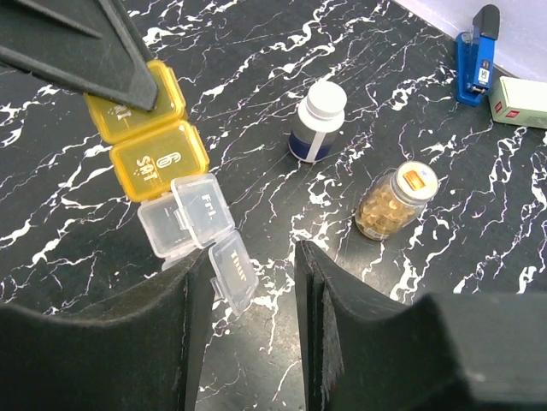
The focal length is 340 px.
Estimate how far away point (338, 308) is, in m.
0.07
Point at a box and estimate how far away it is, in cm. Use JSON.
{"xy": [517, 100], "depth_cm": 44.4}
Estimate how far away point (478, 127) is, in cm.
46.2
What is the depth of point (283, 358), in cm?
31.0
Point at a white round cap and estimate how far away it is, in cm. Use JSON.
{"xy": [327, 98], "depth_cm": 33.1}
